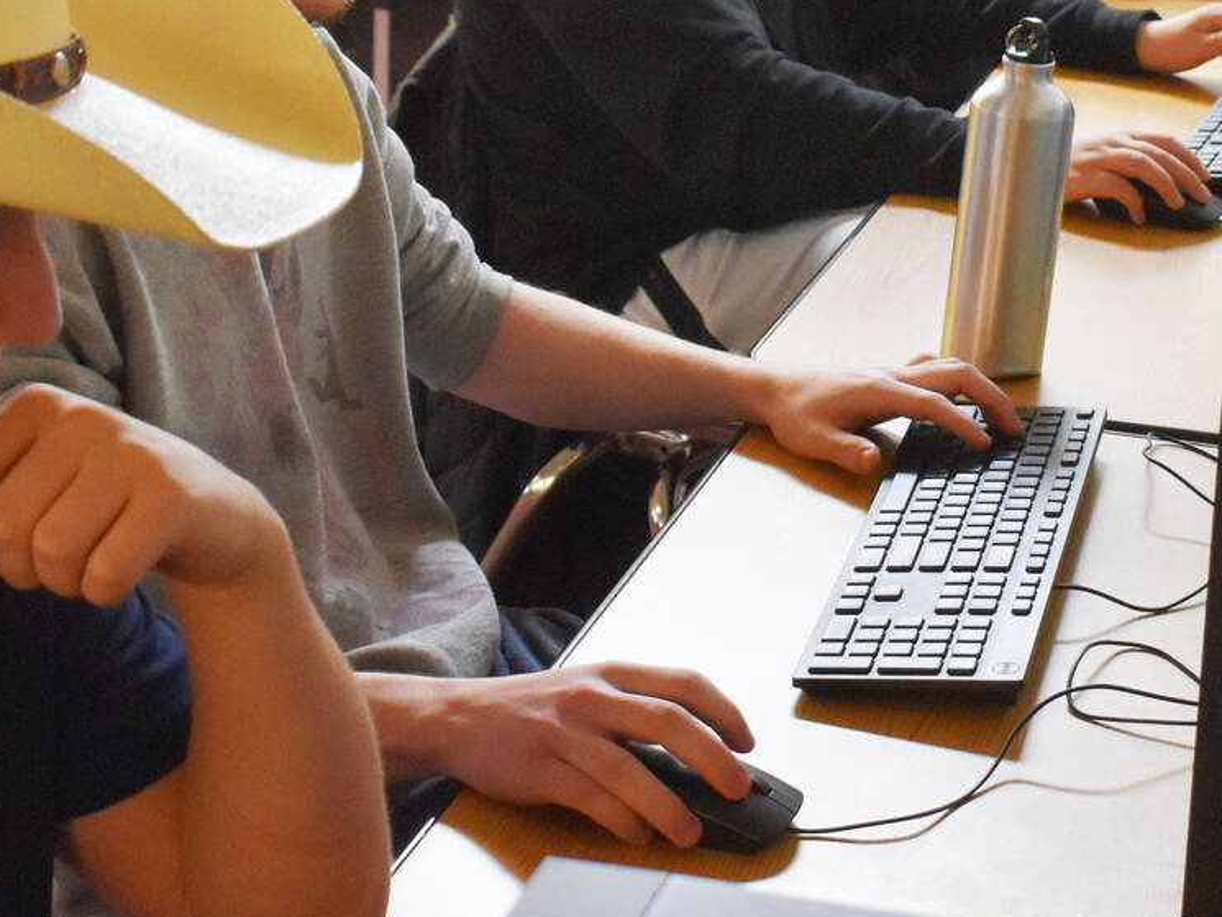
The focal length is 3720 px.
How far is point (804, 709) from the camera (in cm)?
215.8
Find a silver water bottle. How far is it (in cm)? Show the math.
Pixel: (1009, 210)
Edges: (993, 376), (1029, 17)
Size in the image = √((1029 − 993)² + (376 − 17)²) = 361 px
True size ≈ 24.8 cm
Depth = focal length × true size / size in the image = 3720 × 24.8 / 361 = 255.6 cm
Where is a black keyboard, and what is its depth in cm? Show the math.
Pixel: (955, 560)
Edges: (848, 688), (1086, 406)
Size in the image = √((1086 − 848)² + (688 − 406)²) = 369 px
True size ≈ 22.8 cm
Depth = focal length × true size / size in the image = 3720 × 22.8 / 369 = 229.9 cm
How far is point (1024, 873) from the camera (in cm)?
200.6
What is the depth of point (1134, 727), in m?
2.156
